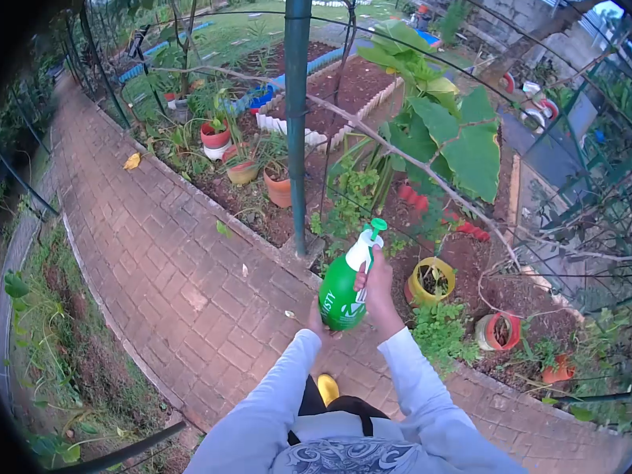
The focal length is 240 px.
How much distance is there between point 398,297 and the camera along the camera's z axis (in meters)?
1.41

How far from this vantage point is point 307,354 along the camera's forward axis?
0.44 meters

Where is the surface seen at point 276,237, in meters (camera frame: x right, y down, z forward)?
(-0.246, 0.002, 1.500)

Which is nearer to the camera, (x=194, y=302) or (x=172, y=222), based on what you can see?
(x=194, y=302)

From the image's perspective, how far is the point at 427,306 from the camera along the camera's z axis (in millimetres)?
1011

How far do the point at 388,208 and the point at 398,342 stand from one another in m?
1.42

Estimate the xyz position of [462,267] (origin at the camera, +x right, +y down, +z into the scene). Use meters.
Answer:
(0.979, 0.202, 1.414)

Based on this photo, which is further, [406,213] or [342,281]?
[406,213]

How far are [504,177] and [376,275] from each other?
7.704ft

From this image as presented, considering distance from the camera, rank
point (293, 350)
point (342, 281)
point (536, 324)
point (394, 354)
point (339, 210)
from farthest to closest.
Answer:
point (536, 324) → point (339, 210) → point (342, 281) → point (293, 350) → point (394, 354)

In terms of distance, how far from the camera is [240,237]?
4.729ft

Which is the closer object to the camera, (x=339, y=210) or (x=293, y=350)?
(x=293, y=350)

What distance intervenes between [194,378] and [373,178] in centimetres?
133.0

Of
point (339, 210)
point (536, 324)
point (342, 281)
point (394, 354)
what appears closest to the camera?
point (394, 354)

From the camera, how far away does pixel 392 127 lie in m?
0.80

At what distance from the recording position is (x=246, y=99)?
1942mm

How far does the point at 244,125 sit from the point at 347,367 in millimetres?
2119

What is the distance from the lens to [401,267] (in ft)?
4.88

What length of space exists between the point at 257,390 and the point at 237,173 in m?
1.52

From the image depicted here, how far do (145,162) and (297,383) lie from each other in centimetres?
230.4

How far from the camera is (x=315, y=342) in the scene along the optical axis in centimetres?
47.1

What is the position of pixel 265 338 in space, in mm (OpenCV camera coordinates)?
(-279, 536, 1205)

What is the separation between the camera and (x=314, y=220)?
913 mm
